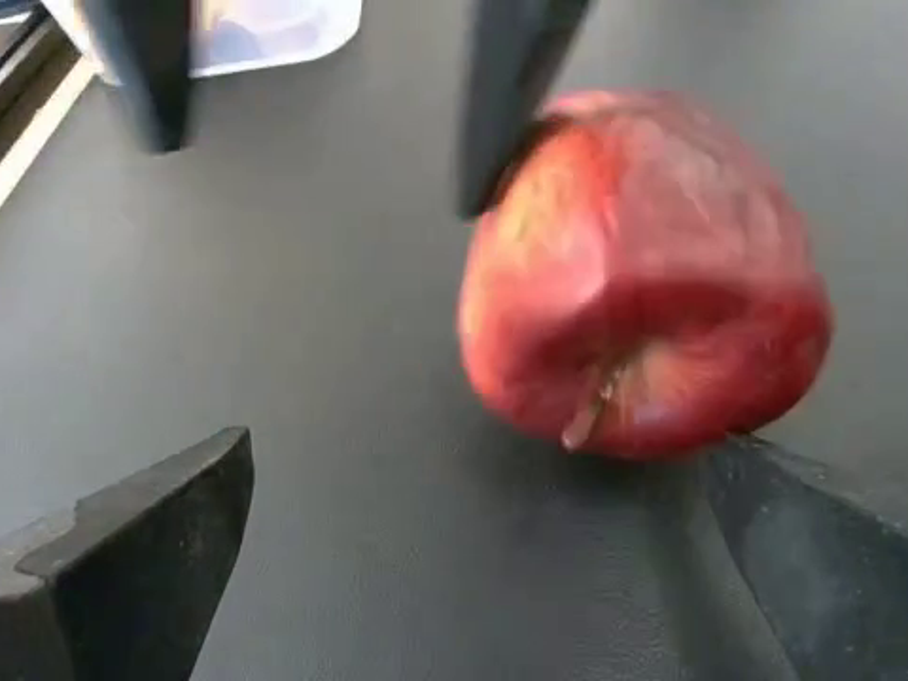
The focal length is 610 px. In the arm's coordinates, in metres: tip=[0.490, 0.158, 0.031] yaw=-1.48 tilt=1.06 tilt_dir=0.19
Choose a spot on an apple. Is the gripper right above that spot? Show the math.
Apple: pixel (640, 284)
Where the gripper would land: (497, 516)
Gap right in the image ≈ 0.026 m
Gap up in the image ≈ 0.006 m
Image right, in the arm's axes = (cos(yaw), sin(yaw)) = (cos(-1.48), sin(-1.48)) = (0.091, -0.996)
Image up, in the arm's axes = (-sin(yaw), cos(yaw)) = (0.996, 0.091)
Move = gap right × image right + gap up × image up = 0.026 × (0.091, -0.996) + 0.006 × (0.996, 0.091) = (0.008, -0.025) m
New position = tip + move = (0.490, 0.158) + (0.008, -0.025) = (0.498, 0.133) m
Distance to move = √(0.008² + (-0.025)²) = 0.026 m
Lined up (within 0.02 m)? 0.026 ≥ 0.02, so no
